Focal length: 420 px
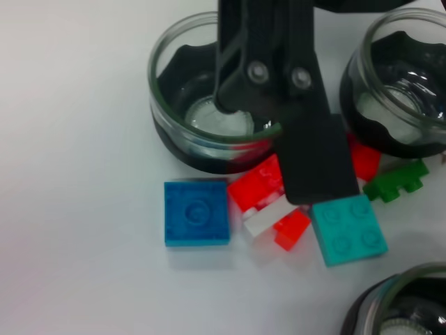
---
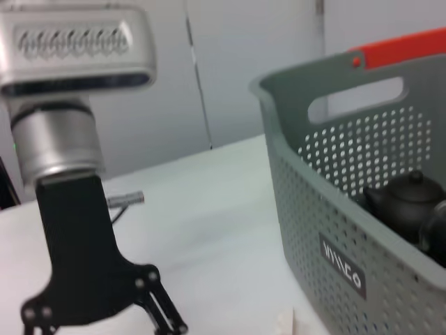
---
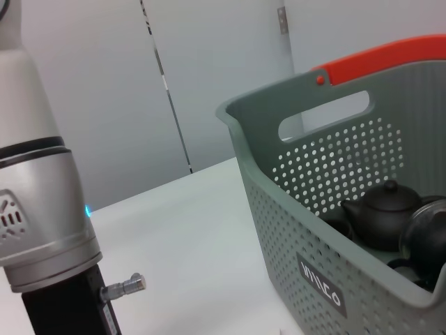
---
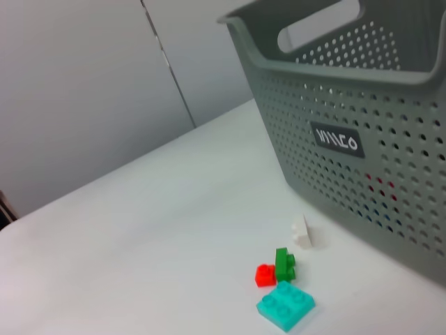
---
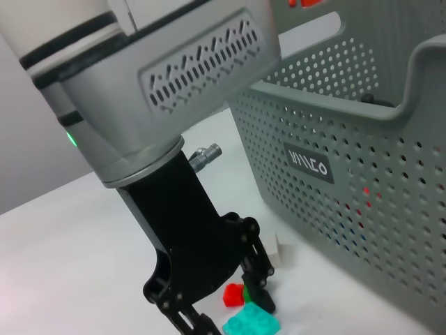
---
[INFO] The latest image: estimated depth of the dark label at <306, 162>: 0.300 meters.
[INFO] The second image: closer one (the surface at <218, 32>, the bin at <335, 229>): The bin at <335, 229>.
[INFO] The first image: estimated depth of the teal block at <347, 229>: 0.215 meters.
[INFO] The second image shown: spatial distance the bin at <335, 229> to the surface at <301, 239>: 0.077 meters.
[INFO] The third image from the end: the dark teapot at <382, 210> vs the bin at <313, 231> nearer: The bin.
